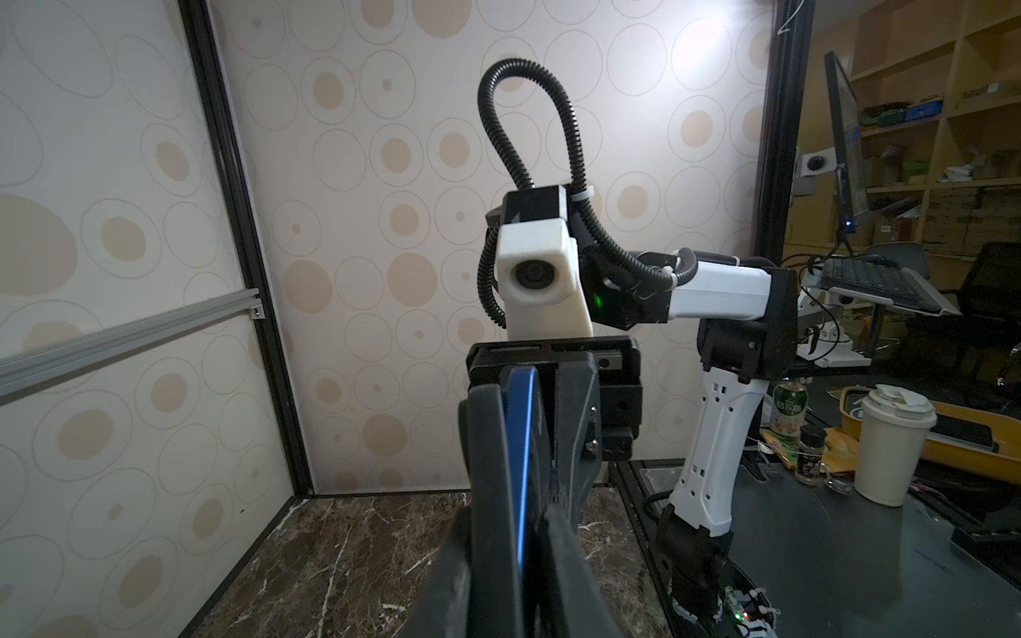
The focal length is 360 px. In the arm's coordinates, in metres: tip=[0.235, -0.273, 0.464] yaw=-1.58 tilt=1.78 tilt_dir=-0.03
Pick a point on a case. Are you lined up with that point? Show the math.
Case: at (520, 436)
Spot straight below the gripper: (502, 526)
Gap right in the image ≈ 0.007 m
Gap up in the image ≈ 0.002 m
Image right, in the arm's axes = (cos(yaw), sin(yaw)) = (cos(-1.58), sin(-1.58)) = (-0.009, -1.000)
Image up, in the arm's axes = (-sin(yaw), cos(yaw)) = (1.000, -0.009)
Move = gap right × image right + gap up × image up = 0.007 × (-0.009, -1.000) + 0.002 × (1.000, -0.009) = (0.002, -0.007) m
Goal = tip + move = (0.235, -0.273) + (0.002, -0.007) = (0.237, -0.280) m
Length of the move = √(0.002² + (-0.007)²) = 0.007 m
Lined up (within 0.02 m)? 0.007 < 0.02, so yes
